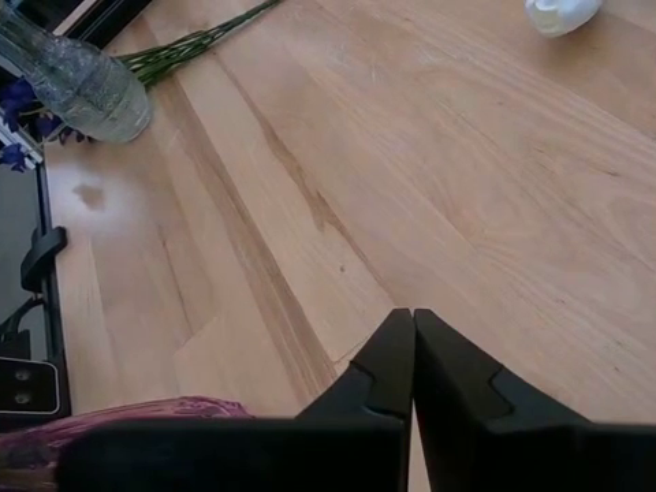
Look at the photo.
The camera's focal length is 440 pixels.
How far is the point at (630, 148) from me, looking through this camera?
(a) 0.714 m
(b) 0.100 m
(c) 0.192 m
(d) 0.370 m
(c) 0.192 m
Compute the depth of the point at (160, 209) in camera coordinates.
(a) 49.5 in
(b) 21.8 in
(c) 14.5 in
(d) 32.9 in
(c) 14.5 in
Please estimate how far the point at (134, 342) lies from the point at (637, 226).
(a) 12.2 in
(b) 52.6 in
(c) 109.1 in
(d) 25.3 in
(a) 12.2 in
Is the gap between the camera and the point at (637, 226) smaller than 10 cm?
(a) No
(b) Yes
(a) No
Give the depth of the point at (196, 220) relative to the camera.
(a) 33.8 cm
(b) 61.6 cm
(a) 33.8 cm
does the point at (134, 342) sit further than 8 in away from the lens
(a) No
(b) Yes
(b) Yes
